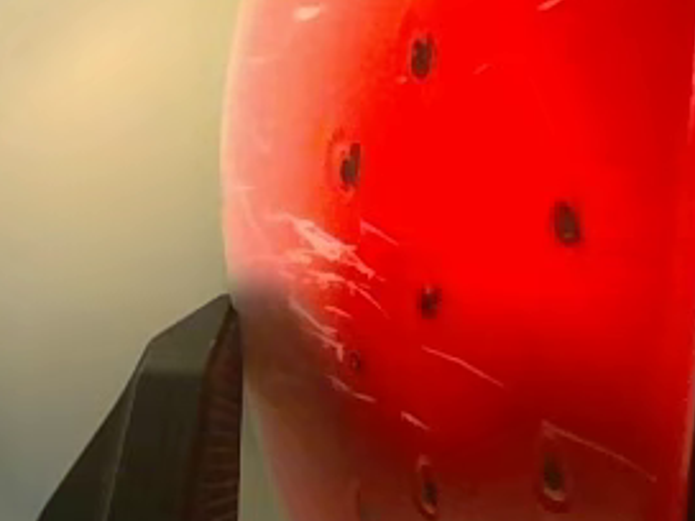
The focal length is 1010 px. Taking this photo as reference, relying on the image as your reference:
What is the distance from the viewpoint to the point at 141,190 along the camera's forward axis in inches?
5.01

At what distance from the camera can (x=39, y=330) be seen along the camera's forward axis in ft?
0.43

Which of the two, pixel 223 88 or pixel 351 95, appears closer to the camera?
pixel 351 95

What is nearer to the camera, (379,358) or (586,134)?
(586,134)

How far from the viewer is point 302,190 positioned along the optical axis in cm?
10.5

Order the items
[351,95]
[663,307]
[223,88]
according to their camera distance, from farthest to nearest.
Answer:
[223,88], [351,95], [663,307]

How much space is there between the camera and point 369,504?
0.354 ft

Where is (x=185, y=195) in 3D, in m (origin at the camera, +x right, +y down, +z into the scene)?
(-0.021, -0.008, 0.128)

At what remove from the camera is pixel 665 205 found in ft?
0.23

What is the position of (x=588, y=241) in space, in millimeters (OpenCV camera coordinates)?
(18, -1, 76)

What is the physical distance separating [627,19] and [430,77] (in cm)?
2.1

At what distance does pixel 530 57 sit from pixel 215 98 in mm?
57

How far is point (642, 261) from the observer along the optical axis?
0.07 m

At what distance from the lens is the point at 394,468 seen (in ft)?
0.33

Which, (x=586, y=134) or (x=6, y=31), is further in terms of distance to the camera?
(x=6, y=31)

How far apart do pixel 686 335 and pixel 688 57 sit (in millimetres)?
20

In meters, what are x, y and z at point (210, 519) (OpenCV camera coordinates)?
(-0.012, 0.024, 0.091)

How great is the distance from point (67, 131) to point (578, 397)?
74mm

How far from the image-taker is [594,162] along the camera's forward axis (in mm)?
74

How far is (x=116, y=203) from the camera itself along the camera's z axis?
0.417ft

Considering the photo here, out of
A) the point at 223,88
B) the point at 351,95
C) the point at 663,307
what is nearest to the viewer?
the point at 663,307

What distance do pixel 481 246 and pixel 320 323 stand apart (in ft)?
0.09
